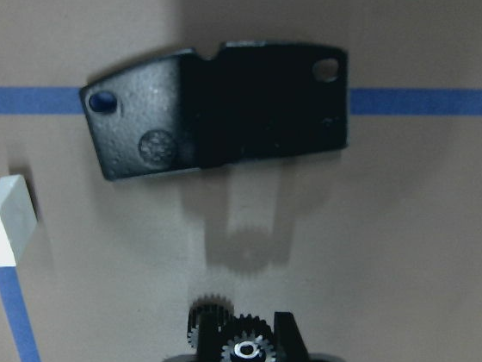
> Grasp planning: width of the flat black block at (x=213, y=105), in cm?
3.6 cm
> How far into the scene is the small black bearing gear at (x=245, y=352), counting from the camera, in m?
0.154 m, roughly.
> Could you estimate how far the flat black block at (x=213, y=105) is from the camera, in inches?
Roughly 5.2 in.
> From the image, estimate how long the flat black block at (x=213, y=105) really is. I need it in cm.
It's 8.7 cm long.
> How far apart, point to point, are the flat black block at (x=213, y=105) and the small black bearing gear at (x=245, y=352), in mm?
Around 94 mm, point to point.
